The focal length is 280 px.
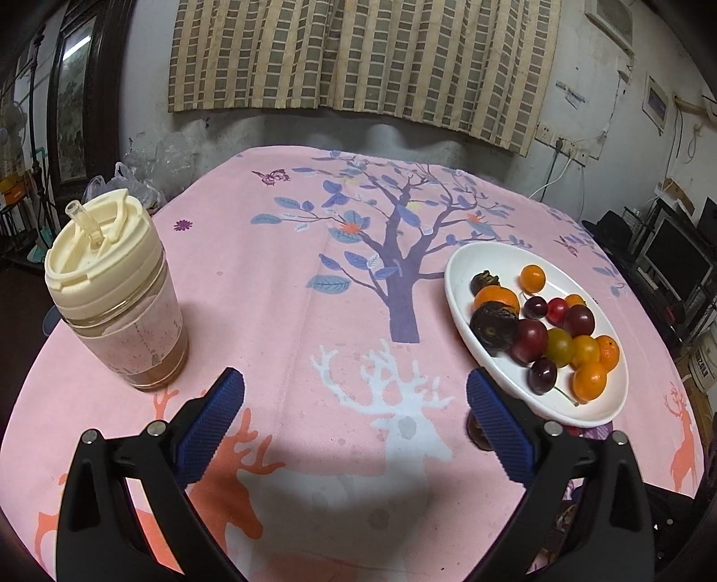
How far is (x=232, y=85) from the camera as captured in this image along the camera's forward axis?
2.386 ft

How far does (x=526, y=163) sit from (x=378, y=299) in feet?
3.69

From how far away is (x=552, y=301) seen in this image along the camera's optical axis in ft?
0.86

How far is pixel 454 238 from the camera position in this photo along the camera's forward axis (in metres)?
0.37

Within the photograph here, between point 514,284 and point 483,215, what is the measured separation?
7.84 inches

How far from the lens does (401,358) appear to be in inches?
8.39

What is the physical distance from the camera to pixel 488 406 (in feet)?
0.29

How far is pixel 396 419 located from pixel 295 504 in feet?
0.29

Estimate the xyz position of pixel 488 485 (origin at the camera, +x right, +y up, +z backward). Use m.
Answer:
(0.092, -0.132, -0.141)

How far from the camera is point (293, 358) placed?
0.647 ft

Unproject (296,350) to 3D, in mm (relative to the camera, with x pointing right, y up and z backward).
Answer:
(-44, -42, -203)

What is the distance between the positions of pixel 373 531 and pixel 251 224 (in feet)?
1.09

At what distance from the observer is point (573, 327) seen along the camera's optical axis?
0.23m

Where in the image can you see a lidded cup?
(114, 291)

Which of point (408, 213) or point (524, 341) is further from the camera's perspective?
point (408, 213)

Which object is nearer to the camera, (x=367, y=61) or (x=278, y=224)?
(x=278, y=224)

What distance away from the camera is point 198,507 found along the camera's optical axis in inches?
4.15

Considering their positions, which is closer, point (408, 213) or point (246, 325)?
point (246, 325)
